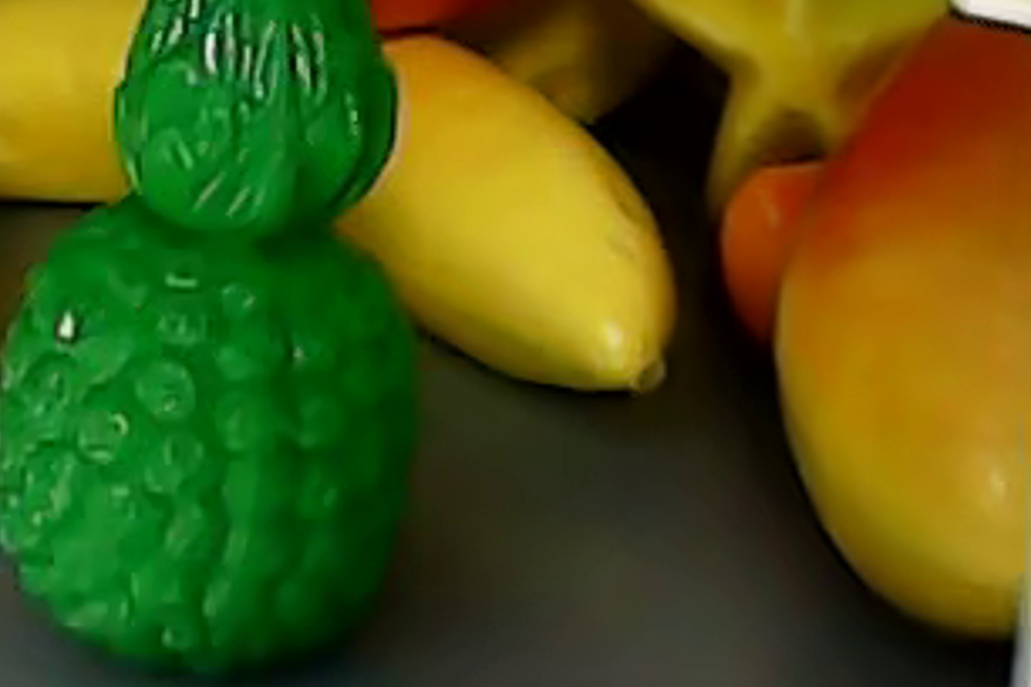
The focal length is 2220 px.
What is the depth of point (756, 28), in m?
0.268
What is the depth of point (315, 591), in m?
0.209
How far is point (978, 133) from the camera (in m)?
0.209
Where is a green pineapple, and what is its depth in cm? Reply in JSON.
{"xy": [203, 409], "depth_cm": 19.7}
